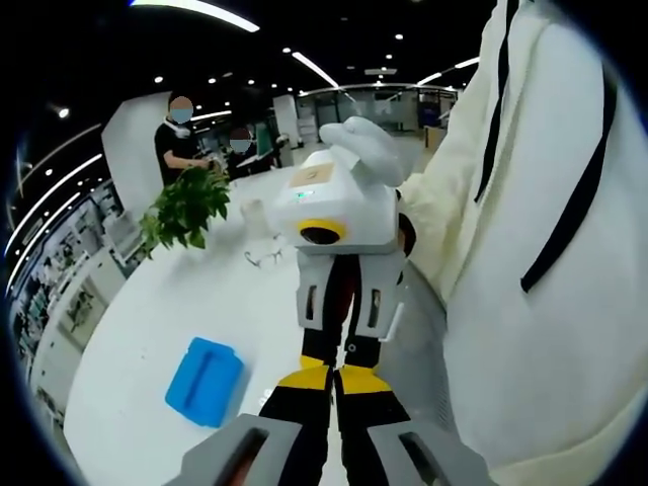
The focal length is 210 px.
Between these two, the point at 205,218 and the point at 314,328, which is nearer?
the point at 314,328

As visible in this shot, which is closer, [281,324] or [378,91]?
[281,324]

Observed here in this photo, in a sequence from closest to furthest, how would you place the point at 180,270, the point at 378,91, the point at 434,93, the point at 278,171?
the point at 180,270
the point at 278,171
the point at 434,93
the point at 378,91

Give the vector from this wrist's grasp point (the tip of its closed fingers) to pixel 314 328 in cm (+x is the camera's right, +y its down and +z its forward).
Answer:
(-1.9, -0.9, 3.8)

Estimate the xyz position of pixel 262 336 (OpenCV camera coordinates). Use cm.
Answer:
(-15.5, 15.8, 41.8)

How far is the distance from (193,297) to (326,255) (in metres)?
0.582

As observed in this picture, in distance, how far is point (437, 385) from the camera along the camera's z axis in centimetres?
28.2

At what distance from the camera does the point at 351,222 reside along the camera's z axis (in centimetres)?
10.6

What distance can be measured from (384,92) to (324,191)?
659.1 cm

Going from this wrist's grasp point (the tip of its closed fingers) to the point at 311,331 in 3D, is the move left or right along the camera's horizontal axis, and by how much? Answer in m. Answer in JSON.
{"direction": "left", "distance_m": 0.022}

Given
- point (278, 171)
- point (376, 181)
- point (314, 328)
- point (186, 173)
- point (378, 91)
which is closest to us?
point (376, 181)

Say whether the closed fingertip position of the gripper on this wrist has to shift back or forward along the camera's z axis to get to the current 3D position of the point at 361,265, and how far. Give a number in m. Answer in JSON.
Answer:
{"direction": "forward", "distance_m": 0.032}

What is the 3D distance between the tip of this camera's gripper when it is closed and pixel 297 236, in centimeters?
7.7

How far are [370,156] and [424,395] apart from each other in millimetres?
345

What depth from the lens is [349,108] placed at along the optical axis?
16.221 feet

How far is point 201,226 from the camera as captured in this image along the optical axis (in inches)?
23.78

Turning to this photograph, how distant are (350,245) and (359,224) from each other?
0.093 feet

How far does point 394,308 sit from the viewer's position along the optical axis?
0.136 m

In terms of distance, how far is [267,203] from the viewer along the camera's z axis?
3.271 ft

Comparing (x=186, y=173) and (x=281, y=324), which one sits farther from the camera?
(x=186, y=173)

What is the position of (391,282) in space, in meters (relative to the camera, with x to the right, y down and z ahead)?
(0.037, 0.014, 0.139)

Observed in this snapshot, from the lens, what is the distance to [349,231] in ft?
0.364

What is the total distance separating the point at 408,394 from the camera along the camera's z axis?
0.284m

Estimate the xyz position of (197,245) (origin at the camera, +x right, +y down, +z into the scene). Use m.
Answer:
(-0.467, -0.057, 0.617)

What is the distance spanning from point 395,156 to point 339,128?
0.037 metres

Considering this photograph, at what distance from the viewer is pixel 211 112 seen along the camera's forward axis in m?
3.641

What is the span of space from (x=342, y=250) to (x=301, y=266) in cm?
3.9
